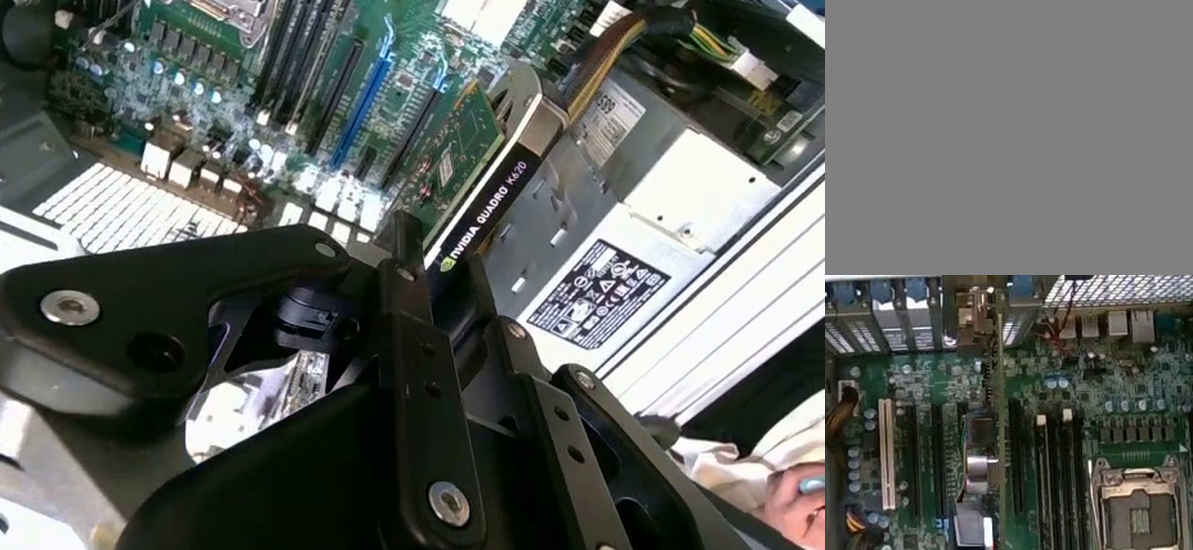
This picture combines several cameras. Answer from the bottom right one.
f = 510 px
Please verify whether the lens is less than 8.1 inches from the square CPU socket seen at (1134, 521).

no

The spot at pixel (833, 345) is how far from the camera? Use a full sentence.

The spot at pixel (833, 345) has a depth from the camera of 14.1 inches.

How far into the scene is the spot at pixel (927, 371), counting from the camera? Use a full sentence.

Relative to the camera, the spot at pixel (927, 371) sits at a depth of 15.9 inches.

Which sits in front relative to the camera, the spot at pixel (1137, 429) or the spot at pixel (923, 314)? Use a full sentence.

Looking at the spot at pixel (1137, 429) and the spot at pixel (923, 314), what sits nearer the lens is the spot at pixel (923, 314).

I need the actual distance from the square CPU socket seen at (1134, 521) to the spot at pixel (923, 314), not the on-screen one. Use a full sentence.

The vector from the square CPU socket seen at (1134, 521) to the spot at pixel (923, 314) has a length of 9.1 inches.

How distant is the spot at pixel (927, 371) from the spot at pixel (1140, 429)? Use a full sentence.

The distance of the spot at pixel (1140, 429) from the spot at pixel (927, 371) is about 6.9 inches.

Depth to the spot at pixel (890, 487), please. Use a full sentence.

The camera depth at the spot at pixel (890, 487) is 14.9 inches.

